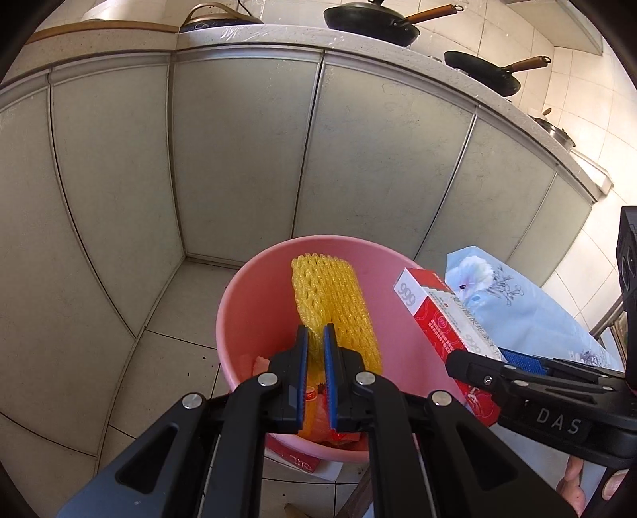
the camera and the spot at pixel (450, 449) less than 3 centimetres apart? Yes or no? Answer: no
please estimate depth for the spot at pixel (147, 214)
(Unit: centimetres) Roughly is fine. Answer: It's 51 centimetres away.
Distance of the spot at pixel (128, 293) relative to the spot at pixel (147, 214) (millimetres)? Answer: The distance is about 207 millimetres.
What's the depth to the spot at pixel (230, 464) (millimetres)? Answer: It's roughly 42 millimetres from the lens.
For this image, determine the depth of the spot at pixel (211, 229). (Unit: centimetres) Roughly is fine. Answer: Close to 71 centimetres.
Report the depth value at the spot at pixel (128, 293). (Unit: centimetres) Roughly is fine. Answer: I'd estimate 48 centimetres.
